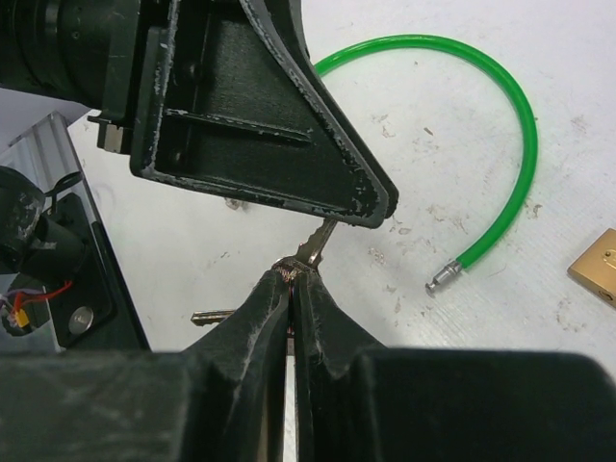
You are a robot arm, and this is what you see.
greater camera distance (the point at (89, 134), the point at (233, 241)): The point at (89, 134).
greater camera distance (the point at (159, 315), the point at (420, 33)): The point at (420, 33).
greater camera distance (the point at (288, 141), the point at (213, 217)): The point at (213, 217).
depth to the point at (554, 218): 342 mm.
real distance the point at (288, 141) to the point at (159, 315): 328 mm.
